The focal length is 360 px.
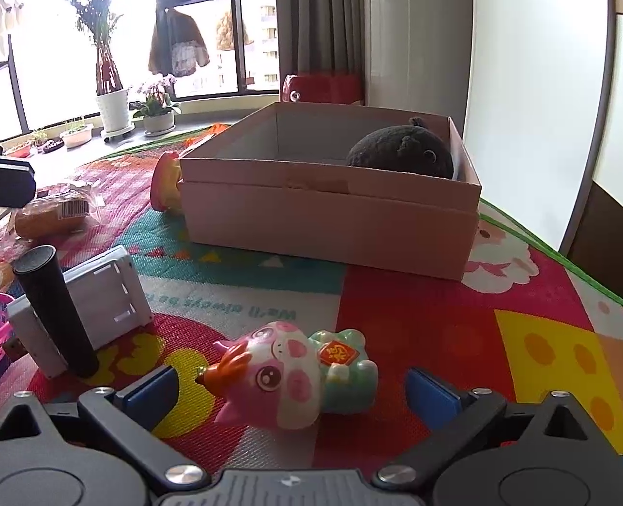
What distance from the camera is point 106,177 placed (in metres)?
0.404

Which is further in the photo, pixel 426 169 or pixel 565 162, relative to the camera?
pixel 565 162

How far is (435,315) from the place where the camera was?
20.0 centimetres

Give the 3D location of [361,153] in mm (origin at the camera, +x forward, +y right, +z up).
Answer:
(278, 40, 79)

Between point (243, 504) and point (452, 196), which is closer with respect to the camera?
point (243, 504)

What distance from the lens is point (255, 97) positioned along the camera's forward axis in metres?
2.862

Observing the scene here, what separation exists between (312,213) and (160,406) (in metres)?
0.150

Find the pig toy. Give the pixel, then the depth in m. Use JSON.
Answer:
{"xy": [291, 378], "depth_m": 0.116}

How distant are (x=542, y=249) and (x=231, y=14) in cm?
317.6

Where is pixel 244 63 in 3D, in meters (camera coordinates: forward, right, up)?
(2.801, -0.559, 1.665)

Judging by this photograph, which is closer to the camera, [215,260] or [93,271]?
[93,271]

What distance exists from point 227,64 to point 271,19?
1.860 feet

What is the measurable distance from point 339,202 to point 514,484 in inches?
7.35

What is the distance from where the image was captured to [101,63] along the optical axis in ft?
7.843

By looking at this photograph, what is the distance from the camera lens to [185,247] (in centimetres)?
26.3

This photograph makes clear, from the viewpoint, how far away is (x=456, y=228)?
206mm

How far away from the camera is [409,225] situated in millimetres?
213

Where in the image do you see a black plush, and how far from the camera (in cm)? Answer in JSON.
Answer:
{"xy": [402, 153], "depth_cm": 25.2}

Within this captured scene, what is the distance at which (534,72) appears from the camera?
0.398 meters
